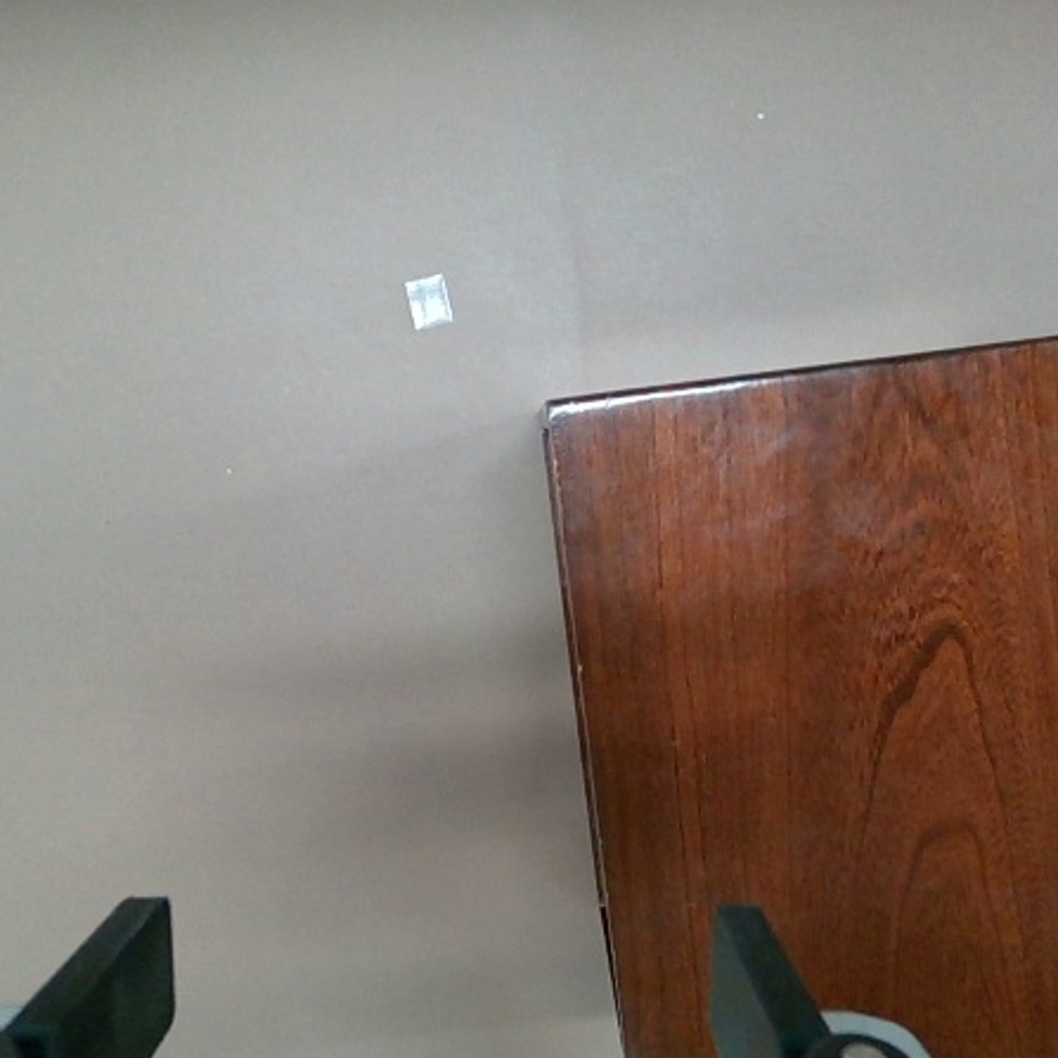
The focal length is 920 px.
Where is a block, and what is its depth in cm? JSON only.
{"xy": [869, 592], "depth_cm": 38.3}
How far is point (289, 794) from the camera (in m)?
0.620
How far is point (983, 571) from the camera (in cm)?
38.1
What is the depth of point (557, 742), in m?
0.612
